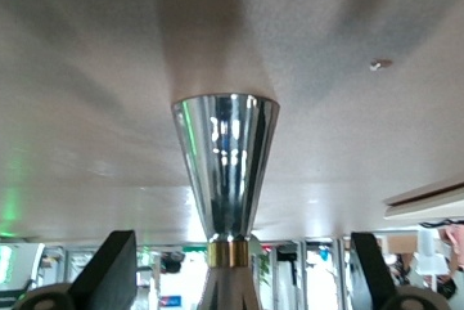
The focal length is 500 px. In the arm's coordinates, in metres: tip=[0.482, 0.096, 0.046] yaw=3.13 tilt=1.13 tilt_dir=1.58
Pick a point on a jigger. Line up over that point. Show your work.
Jigger: at (226, 194)
Where the gripper would land: (241, 272)
Gap right in the picture ≈ -0.004 m
Gap up in the picture ≈ -0.001 m
Picture right, in the arm's axes = (cos(yaw), sin(yaw)) = (cos(3.13), sin(3.13)) = (-1.000, 0.012)
Picture up, in the arm's axes = (-sin(yaw), cos(yaw)) = (-0.012, -1.000)
Move = gap right * picture right + gap up * picture up = -0.004 * (-1.000, 0.012) + (-0.001) * (-0.012, -1.000) = (0.004, 0.001) m
New position = tip + move = (0.482, 0.096) + (0.004, 0.001) = (0.486, 0.097) m
Length of the move = sqrt(0.004^2 + 0.001^2) = 0.004 m
Already lined up (within 0.02 m)? 0.004 < 0.02, so yes
